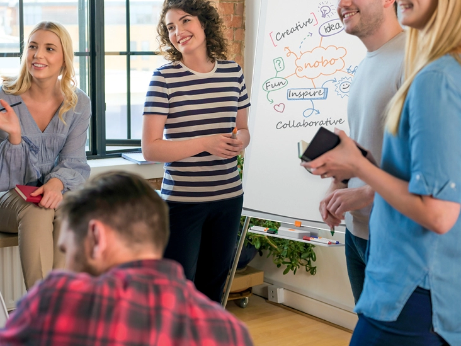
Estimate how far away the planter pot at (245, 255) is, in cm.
351.0
